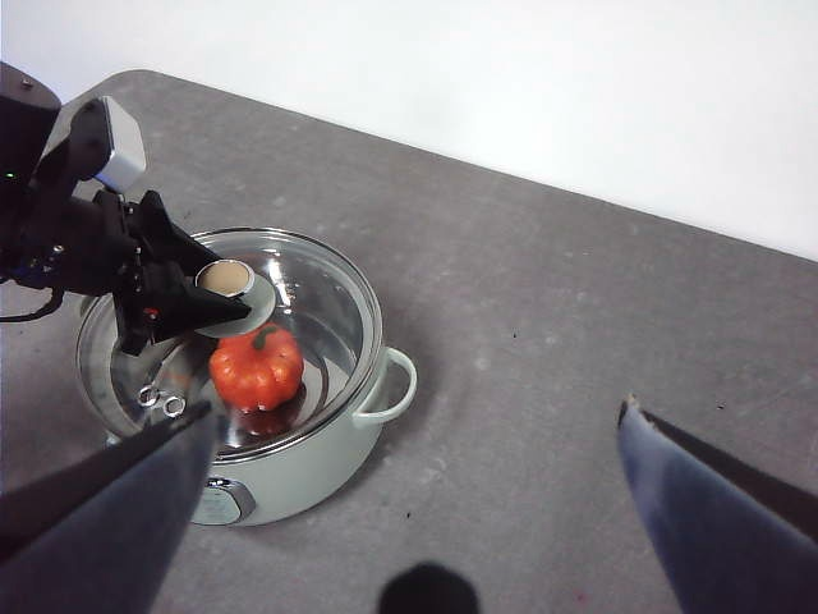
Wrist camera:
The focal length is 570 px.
Prompt: Range to the pot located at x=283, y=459?
(1) 0.166 metres (2) 0.422 metres (3) 0.104 metres (4) 0.264 metres
Response: (2) 0.422 metres

Prompt: Find the gripper-frame vertical offset from the pointing axis to the pot.
(1) up by 0.186 metres (2) down by 0.186 metres
Response: (2) down by 0.186 metres

Prompt: What distance separates the lid from the camera?
(1) 0.290 metres (2) 0.565 metres
Response: (2) 0.565 metres

Prompt: State the lateral offset of the lid with respect to the gripper tips.
(1) right by 0.089 metres (2) left by 0.089 metres
Response: (2) left by 0.089 metres

Prompt: What lateral offset separates the pot from the gripper's fingertips?
(1) left by 0.099 metres (2) right by 0.099 metres
Response: (1) left by 0.099 metres

